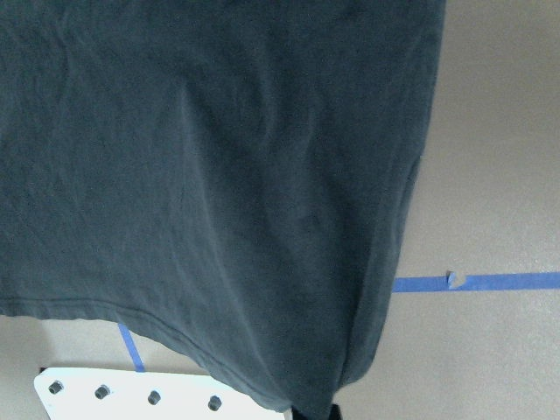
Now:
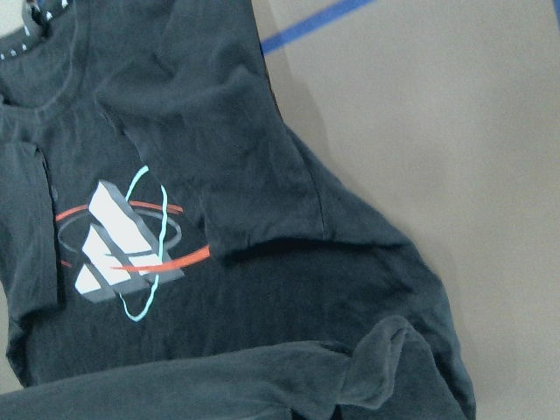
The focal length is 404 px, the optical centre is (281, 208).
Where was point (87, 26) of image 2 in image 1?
out of view
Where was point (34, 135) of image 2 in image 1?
out of view
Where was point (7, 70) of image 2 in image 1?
out of view
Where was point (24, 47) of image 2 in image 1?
out of view
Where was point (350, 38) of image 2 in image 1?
out of view
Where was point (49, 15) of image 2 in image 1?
out of view
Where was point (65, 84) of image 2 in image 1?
out of view
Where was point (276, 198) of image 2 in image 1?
out of view
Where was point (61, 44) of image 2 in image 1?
out of view
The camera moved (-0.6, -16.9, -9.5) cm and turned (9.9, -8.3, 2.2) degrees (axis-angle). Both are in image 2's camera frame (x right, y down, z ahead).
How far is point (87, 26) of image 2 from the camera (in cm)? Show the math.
In image 1: out of view, so can't triangulate
Estimated depth: about 37.0 cm
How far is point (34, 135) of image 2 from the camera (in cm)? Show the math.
In image 1: out of view, so can't triangulate
Estimated depth: about 43.5 cm
